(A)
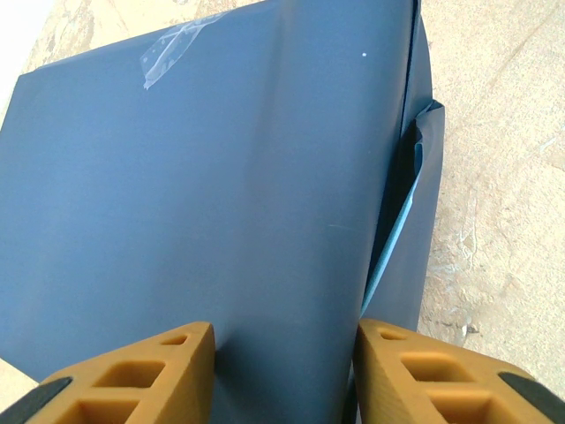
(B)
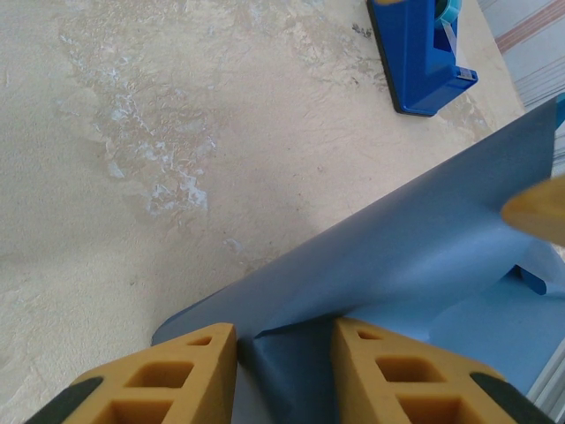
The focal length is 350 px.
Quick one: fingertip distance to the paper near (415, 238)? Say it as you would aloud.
Forty-four millimetres
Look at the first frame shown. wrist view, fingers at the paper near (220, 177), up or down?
Up
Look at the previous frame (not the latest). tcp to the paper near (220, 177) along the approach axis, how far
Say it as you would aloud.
Twenty-nine millimetres
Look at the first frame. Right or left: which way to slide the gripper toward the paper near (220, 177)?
Left
